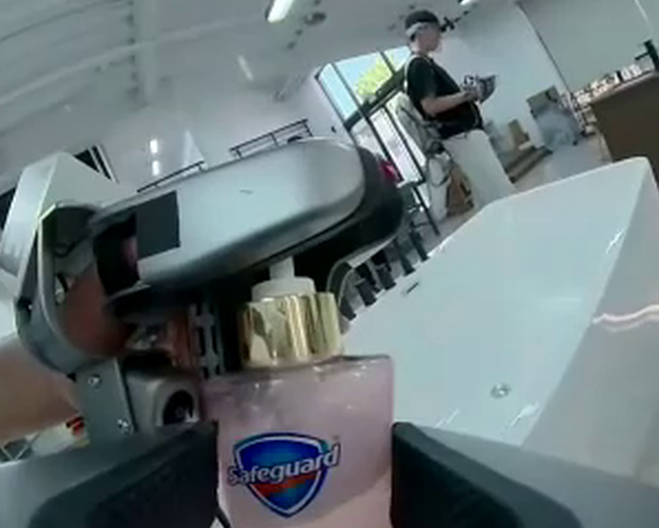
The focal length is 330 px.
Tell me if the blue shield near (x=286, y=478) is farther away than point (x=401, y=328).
no
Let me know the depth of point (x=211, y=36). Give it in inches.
approximately 106.6 inches
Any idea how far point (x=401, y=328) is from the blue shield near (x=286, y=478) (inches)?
approximately 35.6 inches
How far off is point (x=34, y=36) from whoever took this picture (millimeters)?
approximately 1501 millimeters
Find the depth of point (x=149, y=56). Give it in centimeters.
approximately 224.7 centimeters
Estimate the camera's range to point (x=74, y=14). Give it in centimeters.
approximately 157.3 centimeters
